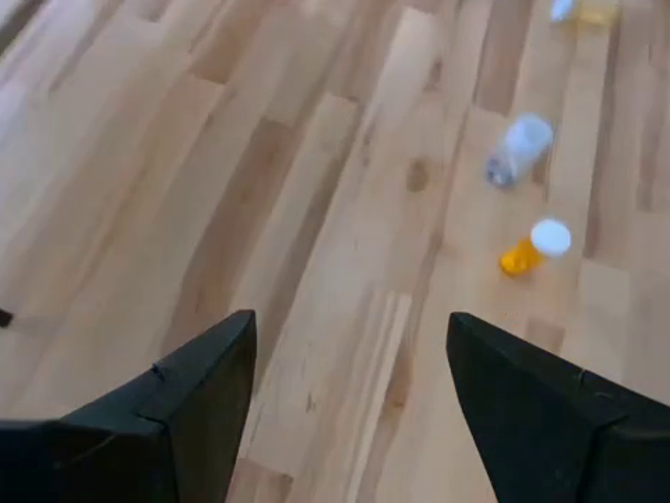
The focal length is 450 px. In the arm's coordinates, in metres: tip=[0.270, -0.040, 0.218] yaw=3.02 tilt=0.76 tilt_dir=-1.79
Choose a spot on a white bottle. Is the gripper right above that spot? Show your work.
White bottle: at (526, 141)
Going straight down, the gripper lands at: (305, 410)
Gap right in the picture ≈ 0.172 m
Gap up in the picture ≈ 0.198 m
Picture right, in the arm's axes = (cos(yaw), sin(yaw)) = (cos(3.02), sin(3.02)) = (-0.993, 0.121)
Picture up, in the arm's axes = (-sin(yaw), cos(yaw)) = (-0.121, -0.993)
Move = gap right · picture right + gap up · picture up = 0.172 · (-0.993, 0.121) + 0.198 · (-0.121, -0.993) = (-0.195, -0.176) m
Goal = tip + move = (0.270, -0.040) + (-0.195, -0.176) = (0.075, -0.216) m
Distance to move = √((-0.195)² + (-0.176)²) = 0.263 m
Lined up (within 0.02 m)? 0.263 ≥ 0.02, so no
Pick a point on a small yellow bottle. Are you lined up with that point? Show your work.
Small yellow bottle: at (547, 245)
Going straight down, the gripper lands at: (305, 410)
Gap right in the picture ≈ 0.169 m
Gap up in the picture ≈ 0.107 m
Picture right, in the arm's axes = (cos(yaw), sin(yaw)) = (cos(3.02), sin(3.02)) = (-0.993, 0.121)
Picture up, in the arm's axes = (-sin(yaw), cos(yaw)) = (-0.121, -0.993)
Move = gap right · picture right + gap up · picture up = 0.169 · (-0.993, 0.121) + 0.107 · (-0.121, -0.993) = (-0.181, -0.086) m
Goal = tip + move = (0.270, -0.040) + (-0.181, -0.086) = (0.089, -0.126) m
Distance to move = √((-0.181)² + (-0.086)²) = 0.200 m
Lined up (within 0.02 m)? 0.200 ≥ 0.02, so no
